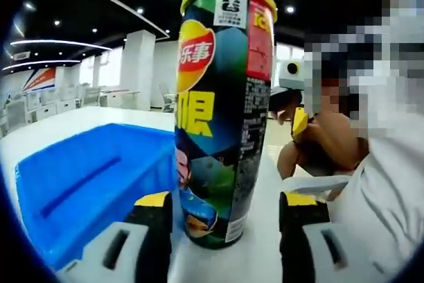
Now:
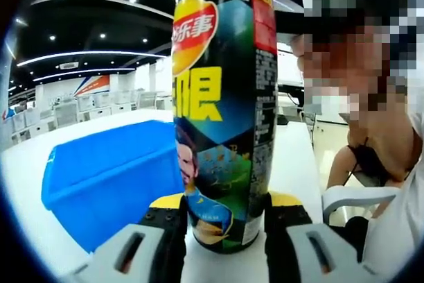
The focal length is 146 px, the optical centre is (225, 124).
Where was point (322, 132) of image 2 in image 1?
hidden
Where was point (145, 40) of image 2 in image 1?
[95, 30]
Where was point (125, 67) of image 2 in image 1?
[71, 59]
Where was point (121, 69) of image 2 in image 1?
[68, 61]
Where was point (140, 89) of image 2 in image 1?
[85, 84]
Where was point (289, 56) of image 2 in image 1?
hidden
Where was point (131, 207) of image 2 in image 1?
hidden
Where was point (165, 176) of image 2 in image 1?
[152, 185]
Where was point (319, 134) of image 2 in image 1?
hidden
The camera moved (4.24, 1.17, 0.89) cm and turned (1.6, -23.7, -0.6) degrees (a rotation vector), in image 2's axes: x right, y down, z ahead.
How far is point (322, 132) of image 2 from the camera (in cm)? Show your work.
Same point in image 1: hidden, so can't triangulate
Depth by eye ~ 276.1 cm
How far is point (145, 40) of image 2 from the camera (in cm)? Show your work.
Same point in image 1: (95, 30)
Lens distortion: too large to triangulate
Depth by eye ~ 347.9 cm
